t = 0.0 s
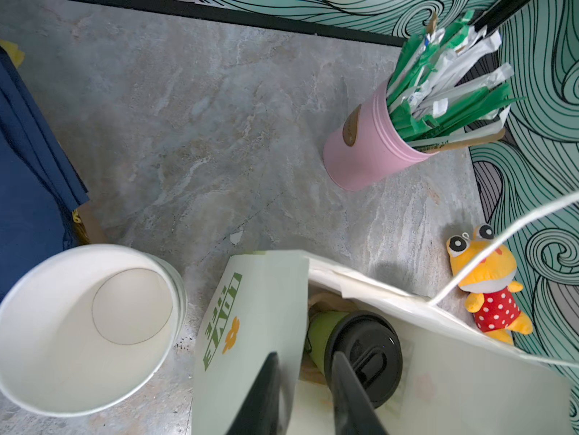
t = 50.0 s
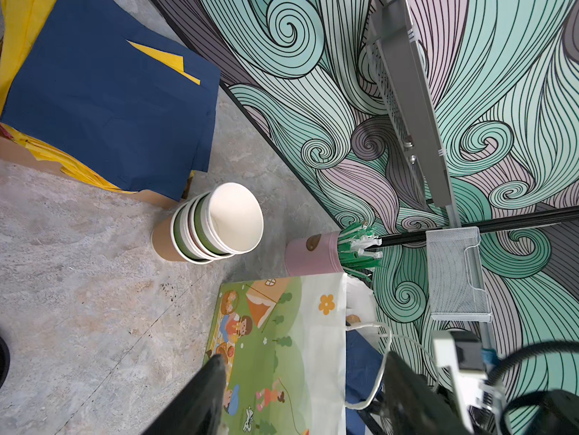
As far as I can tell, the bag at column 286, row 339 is 0.34 m from the camera.
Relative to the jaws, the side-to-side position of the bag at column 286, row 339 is 0.02 m to the left.
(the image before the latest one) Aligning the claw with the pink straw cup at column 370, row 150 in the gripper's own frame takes 0.09 m to the right and 0.02 m up.
